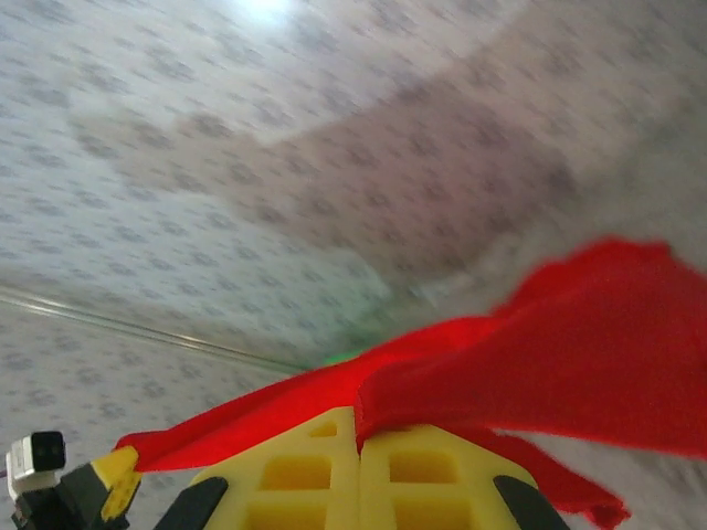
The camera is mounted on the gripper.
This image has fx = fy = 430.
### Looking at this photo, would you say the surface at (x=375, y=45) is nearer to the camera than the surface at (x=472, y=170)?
Yep.

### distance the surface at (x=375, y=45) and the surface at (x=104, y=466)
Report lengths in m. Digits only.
0.520

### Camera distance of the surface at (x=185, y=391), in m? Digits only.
0.966

